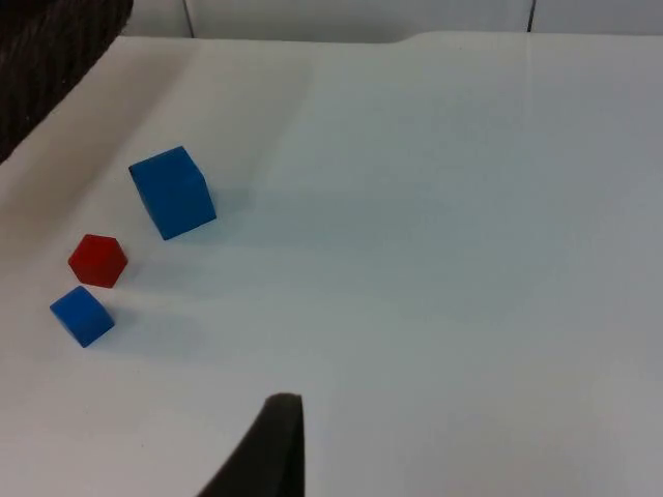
- From the camera's point of view, which is nearer: the surface at <56, 416> or the surface at <139, 140>?
- the surface at <56, 416>
- Which is the more faraway one, the surface at <106, 473> or the surface at <247, 304>?
- the surface at <247, 304>
- how far between the surface at <227, 88> and the surface at <455, 426>
Give it in cm. Roughly is fine.
- 45 cm
- Range to the surface at <63, 266> (cm)? Roughly is fine.
- 53 cm
- Figure out the depth difference between the surface at <227, 88> and the closer surface at <455, 426>
Give it in cm. Roughly is fine.
- 27 cm
- Measure how far the surface at <106, 473> and the surface at <56, 416> are from each other. Give it in cm. Roughly is fine.
- 6 cm
- The surface at <139, 140> is how far from the surface at <63, 266> (cm)? Roughly is fine.
- 17 cm
